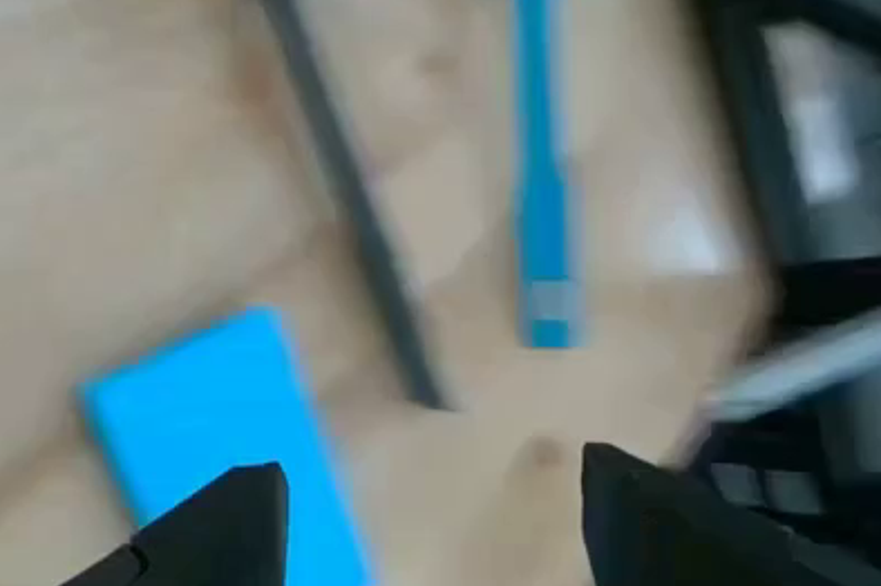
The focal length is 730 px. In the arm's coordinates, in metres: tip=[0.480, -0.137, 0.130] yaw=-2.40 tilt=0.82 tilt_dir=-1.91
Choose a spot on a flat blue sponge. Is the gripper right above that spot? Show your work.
Flat blue sponge: pixel (206, 414)
Going straight down, the gripper lands at: (104, 420)
Offset right in the picture ~ 0.029 m
Offset up in the picture ~ 0.001 m
Picture right, in the arm's axes = (cos(yaw), sin(yaw)) = (cos(-2.40), sin(-2.40)) = (-0.737, -0.675)
Picture up, in the arm's axes = (-sin(yaw), cos(yaw)) = (0.675, -0.737)
Move = offset right * picture right + offset up * picture up = 0.029 * (-0.737, -0.675) + 0.001 * (0.675, -0.737) = (-0.021, -0.020) m
Target = tip + move = (0.480, -0.137) + (-0.021, -0.020) = (0.459, -0.157) m
Distance to move = sqrt((-0.021)**2 + (-0.020)**2) = 0.029 m
Lined up (within 0.02 m)? 0.029 >= 0.02, so no
